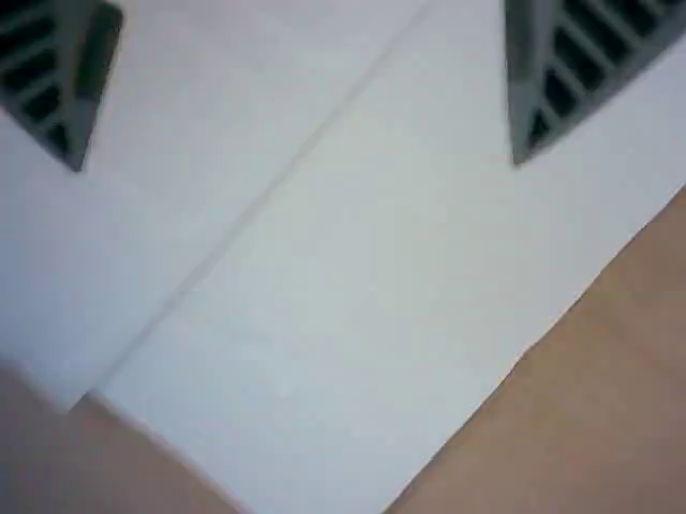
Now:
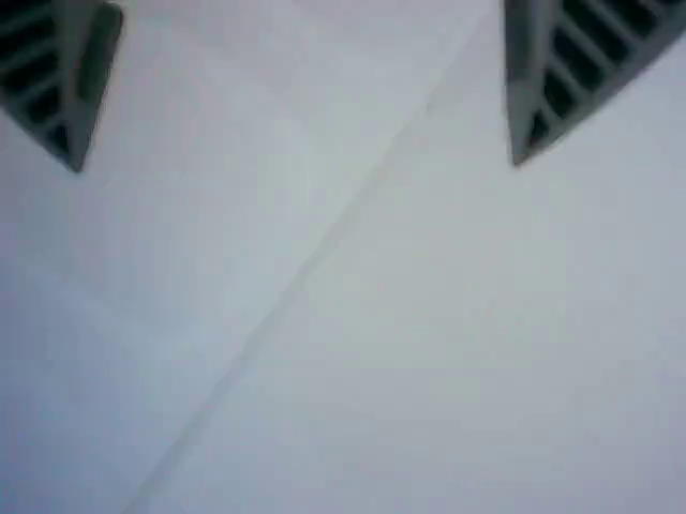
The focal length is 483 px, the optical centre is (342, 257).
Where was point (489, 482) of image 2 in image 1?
out of view
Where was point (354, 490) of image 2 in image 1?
out of view
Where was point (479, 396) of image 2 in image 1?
out of view
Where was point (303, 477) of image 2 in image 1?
out of view
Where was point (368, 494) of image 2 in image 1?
out of view
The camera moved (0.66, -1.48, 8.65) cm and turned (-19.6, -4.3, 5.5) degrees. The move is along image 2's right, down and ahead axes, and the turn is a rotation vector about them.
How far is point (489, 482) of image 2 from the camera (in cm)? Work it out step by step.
Same point in image 1: out of view, so can't triangulate
Depth by eye ≈ 20.5 cm
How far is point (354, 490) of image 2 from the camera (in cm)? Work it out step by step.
Same point in image 1: out of view, so can't triangulate
Depth by eye ≈ 20.5 cm
